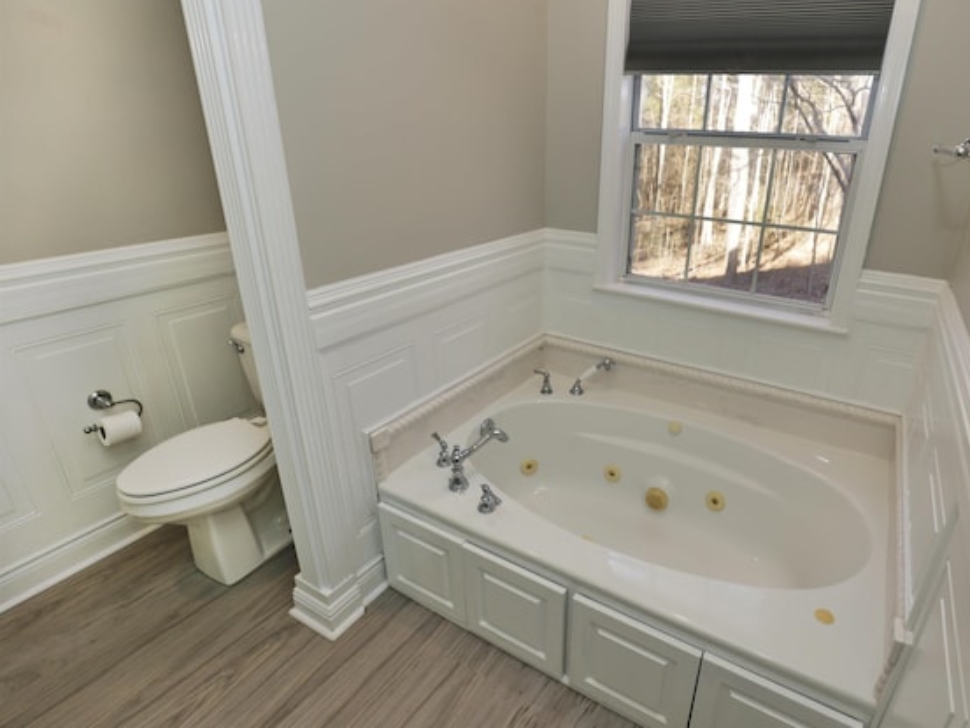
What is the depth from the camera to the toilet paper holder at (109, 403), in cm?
183.4
